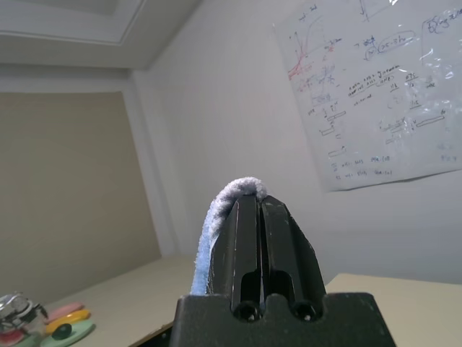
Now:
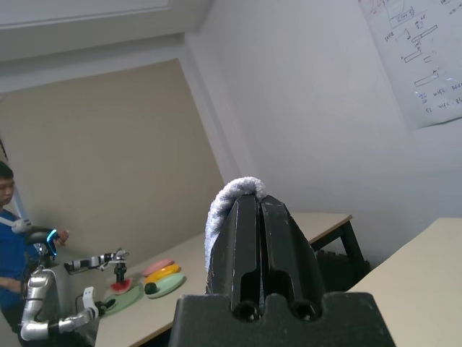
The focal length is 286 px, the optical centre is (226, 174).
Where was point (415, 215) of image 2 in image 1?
[324, 269]
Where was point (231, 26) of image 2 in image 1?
[179, 74]
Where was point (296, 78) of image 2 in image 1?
[233, 132]
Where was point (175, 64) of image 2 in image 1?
[119, 98]
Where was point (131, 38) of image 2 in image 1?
[75, 64]
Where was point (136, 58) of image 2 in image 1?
[77, 84]
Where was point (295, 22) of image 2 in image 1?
[237, 83]
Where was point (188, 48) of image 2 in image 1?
[134, 84]
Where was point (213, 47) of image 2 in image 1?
[159, 88]
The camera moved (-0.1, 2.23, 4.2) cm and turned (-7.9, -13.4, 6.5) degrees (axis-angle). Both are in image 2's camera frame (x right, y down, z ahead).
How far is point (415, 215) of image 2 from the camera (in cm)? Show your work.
Match in image 1: (324, 269)
Lens distortion: small
With the camera's turn undone = (324, 269) rotated by (7.9, 13.4, -6.5) degrees = (411, 219)
Disparity in x = 411 - 415 = -4 px, too small to triangulate
Estimated depth ≈ 135.9 cm
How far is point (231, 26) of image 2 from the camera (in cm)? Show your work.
Match in image 1: (179, 74)
Lens distortion: small
With the camera's turn undone = (179, 74) rotated by (7.9, 13.4, -6.5) degrees = (232, 32)
Disparity in y = 32 - 26 = 6 px, too small to triangulate
Estimated depth ≈ 197.0 cm
